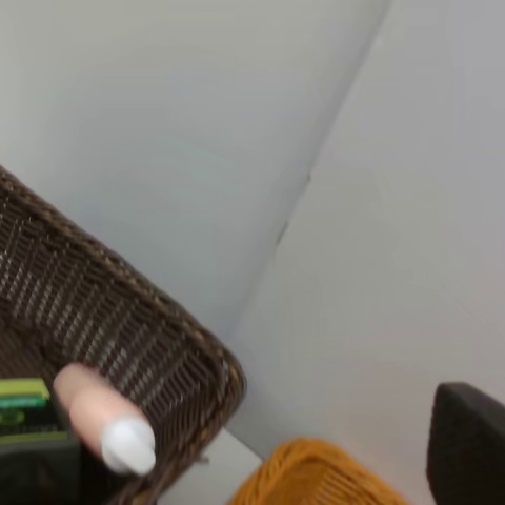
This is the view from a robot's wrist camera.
Say the move that gets the fingers lined up with the dark pump bottle at column 9, row 420. Give it in inches. -> Left 3.5 inches / down 5.6 inches.
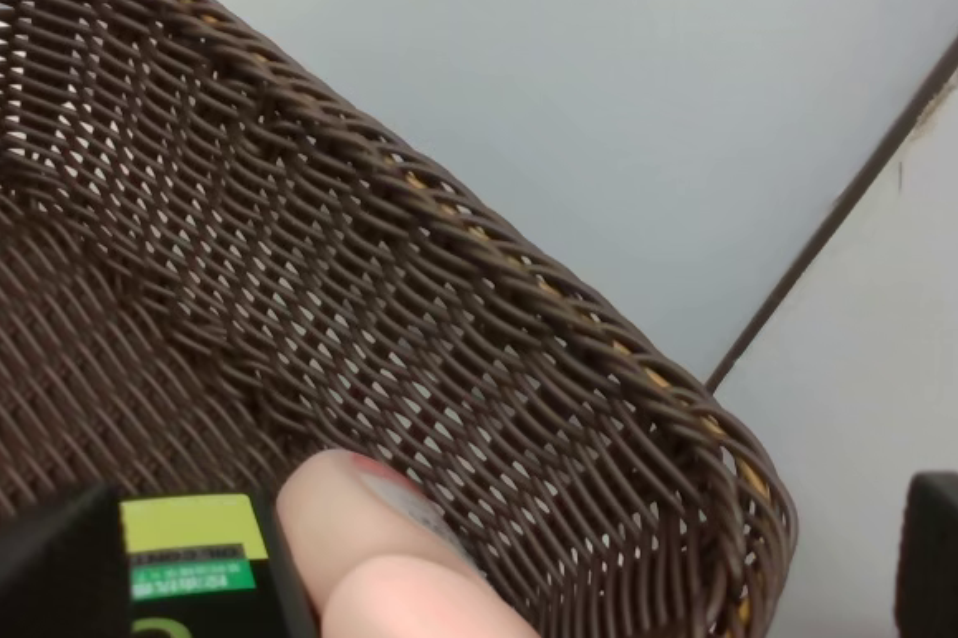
Say the move that gets the fingers lined up with the green label at column 182, row 567. Give it in inches. -> Left 2.7 inches / down 2.5 inches.
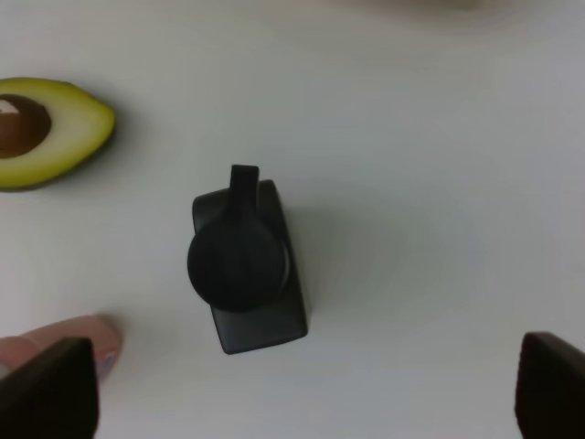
Say the move that gets the fingers lined up with the halved green avocado at column 55, row 137. Give it in inches. -> Left 4.9 inches / up 0.2 inches.
